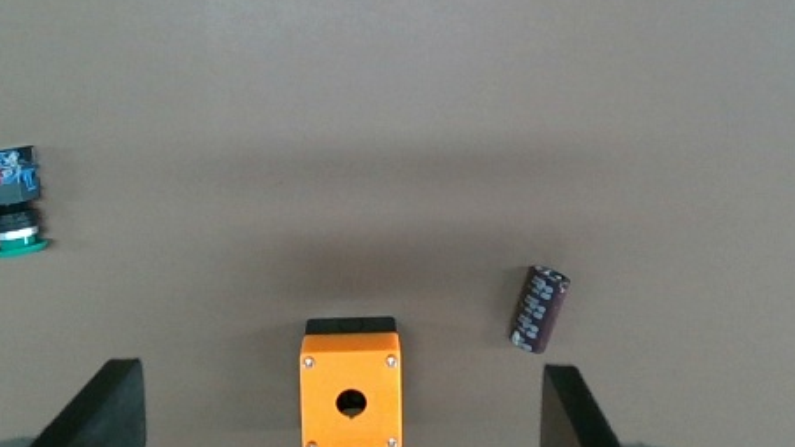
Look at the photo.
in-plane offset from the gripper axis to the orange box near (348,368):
2cm left, 14cm down
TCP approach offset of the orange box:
30cm
